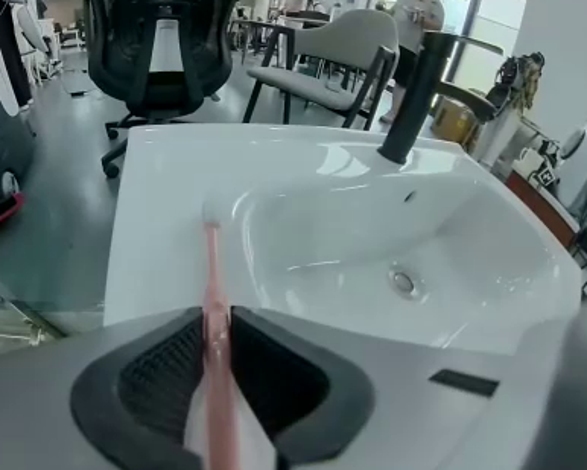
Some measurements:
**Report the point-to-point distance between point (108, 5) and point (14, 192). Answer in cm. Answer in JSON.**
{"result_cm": 71.8}

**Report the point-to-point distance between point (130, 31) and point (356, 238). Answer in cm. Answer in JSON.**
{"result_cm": 76.3}

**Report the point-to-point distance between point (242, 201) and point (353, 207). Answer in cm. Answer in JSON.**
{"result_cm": 14.9}

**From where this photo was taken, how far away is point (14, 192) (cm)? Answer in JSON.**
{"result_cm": 39.9}

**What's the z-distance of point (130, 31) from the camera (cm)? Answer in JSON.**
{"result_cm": 36.9}

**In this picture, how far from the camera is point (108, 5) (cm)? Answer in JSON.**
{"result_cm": 27.3}

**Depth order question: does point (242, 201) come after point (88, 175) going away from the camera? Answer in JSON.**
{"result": false}

